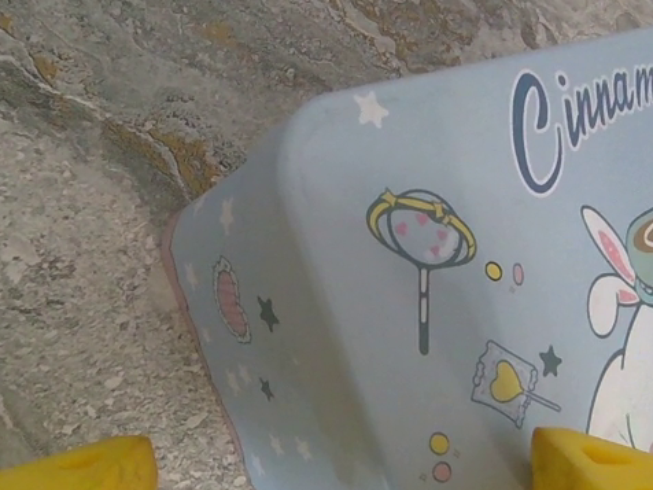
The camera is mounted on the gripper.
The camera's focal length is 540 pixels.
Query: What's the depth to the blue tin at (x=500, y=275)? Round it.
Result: Looks like 9 centimetres.
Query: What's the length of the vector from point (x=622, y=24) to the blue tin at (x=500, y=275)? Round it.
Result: 25 centimetres or so.
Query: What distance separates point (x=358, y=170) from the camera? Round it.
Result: I'd estimate 8 centimetres.
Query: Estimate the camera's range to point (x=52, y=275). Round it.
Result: Roughly 12 centimetres.
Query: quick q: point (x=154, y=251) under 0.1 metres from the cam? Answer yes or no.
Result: No
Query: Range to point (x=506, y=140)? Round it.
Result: 10 centimetres.
